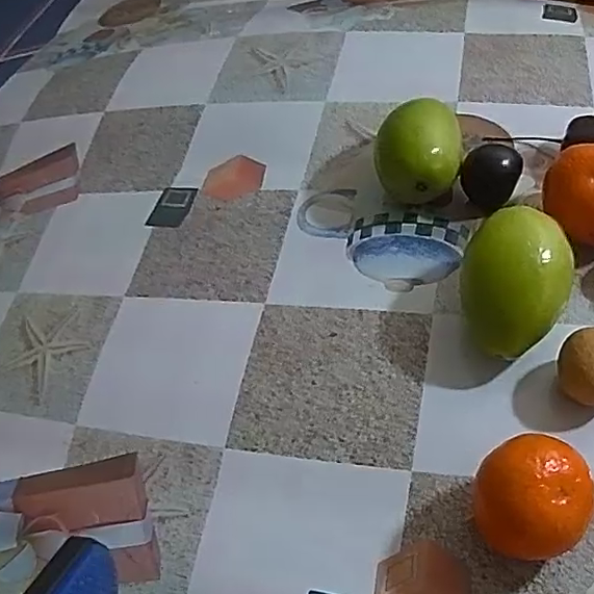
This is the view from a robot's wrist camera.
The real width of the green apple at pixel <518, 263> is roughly 3.7 cm.
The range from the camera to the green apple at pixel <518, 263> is 20.5 cm.
